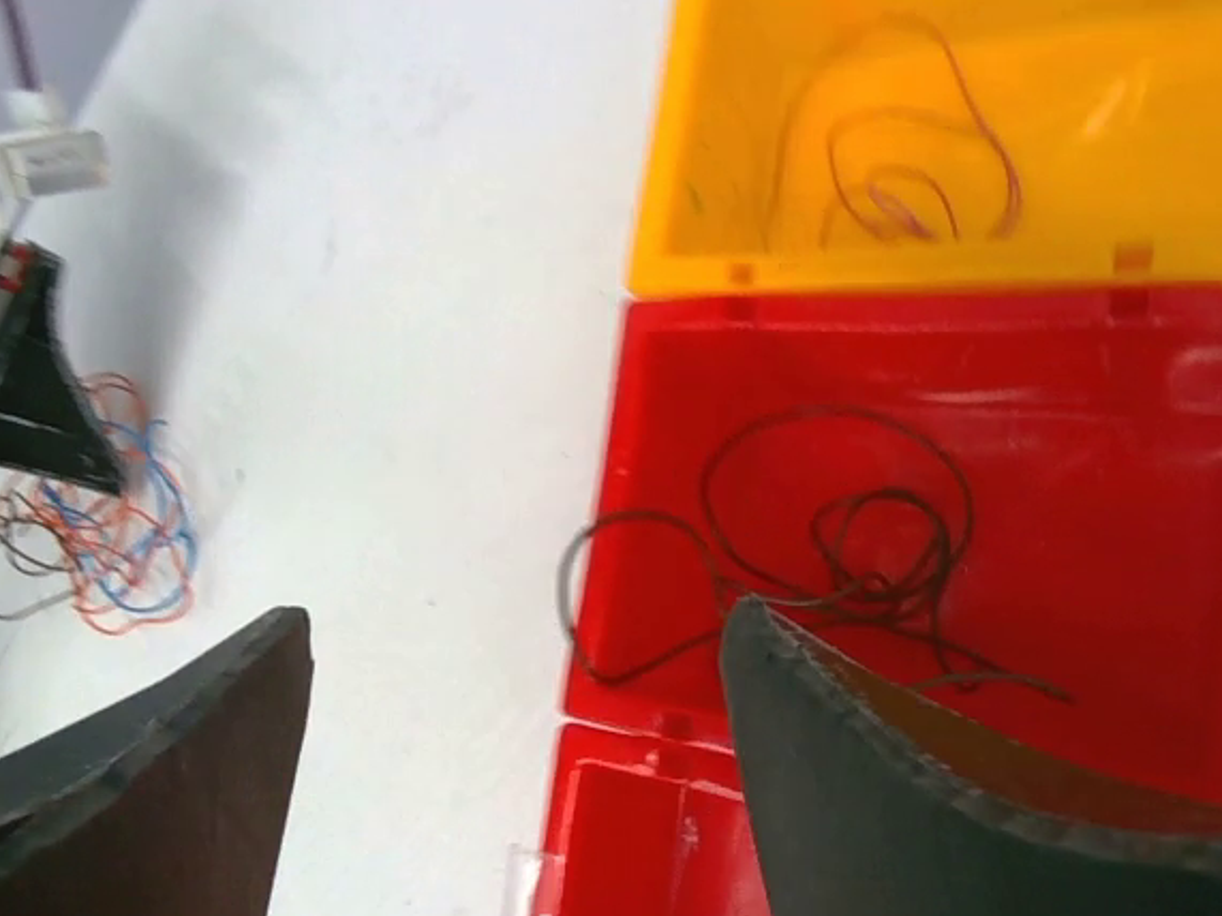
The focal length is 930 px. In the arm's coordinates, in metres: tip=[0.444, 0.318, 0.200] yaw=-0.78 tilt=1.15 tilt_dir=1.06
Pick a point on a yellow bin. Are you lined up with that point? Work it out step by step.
Yellow bin: at (946, 140)
Where the gripper would land if lowered vertically: (808, 655)
Offset right in the image ≈ 0.057 m
Offset up in the image ≈ 0.162 m
Image right, in the arm's axes = (cos(yaw), sin(yaw)) = (cos(-0.78), sin(-0.78)) = (0.711, -0.703)
Image up, in the arm's axes = (-sin(yaw), cos(yaw)) = (0.703, 0.711)
Move = offset right × image right + offset up × image up = 0.057 × (0.711, -0.703) + 0.162 × (0.703, 0.711) = (0.154, 0.075) m
Target = tip + move = (0.444, 0.318) + (0.154, 0.075) = (0.598, 0.393) m
Distance to move = √(0.154² + 0.075²) = 0.171 m
Lined up (within 0.02 m)? 0.171 ≥ 0.02, so no
